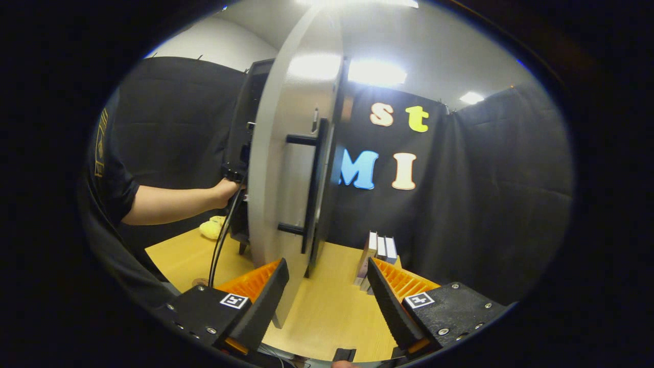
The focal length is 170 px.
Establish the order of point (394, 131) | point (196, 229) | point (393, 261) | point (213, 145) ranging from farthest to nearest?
point (394, 131) → point (213, 145) → point (196, 229) → point (393, 261)

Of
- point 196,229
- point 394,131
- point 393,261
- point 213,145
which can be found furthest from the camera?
point 394,131

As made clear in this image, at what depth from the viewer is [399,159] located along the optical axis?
1.075 metres

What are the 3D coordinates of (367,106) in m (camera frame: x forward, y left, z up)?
(1.204, -0.339, 0.789)

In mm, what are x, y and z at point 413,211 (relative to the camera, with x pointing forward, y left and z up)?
(1000, -582, -186)

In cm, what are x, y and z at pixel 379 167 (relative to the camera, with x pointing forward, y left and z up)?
(109.0, -36.2, 15.7)

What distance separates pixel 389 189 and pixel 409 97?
39.99 inches

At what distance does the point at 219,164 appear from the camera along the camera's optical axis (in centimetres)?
91.7

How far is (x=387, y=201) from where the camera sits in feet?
3.411

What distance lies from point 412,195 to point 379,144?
1.568 feet

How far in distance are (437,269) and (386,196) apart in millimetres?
656

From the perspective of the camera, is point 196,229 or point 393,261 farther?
point 196,229

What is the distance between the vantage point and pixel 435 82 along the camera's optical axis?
43.22 inches

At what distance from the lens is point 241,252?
0.584 meters

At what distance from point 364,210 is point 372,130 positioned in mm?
685

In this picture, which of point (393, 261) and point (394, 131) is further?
point (394, 131)

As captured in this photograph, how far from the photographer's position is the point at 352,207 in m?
1.067

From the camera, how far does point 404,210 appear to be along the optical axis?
100.4 centimetres

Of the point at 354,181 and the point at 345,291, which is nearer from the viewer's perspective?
the point at 345,291

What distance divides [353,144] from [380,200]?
0.489 metres

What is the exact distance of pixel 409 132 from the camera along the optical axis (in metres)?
1.096

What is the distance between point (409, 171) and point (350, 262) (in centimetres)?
78.5

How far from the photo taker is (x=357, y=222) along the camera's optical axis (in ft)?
3.433
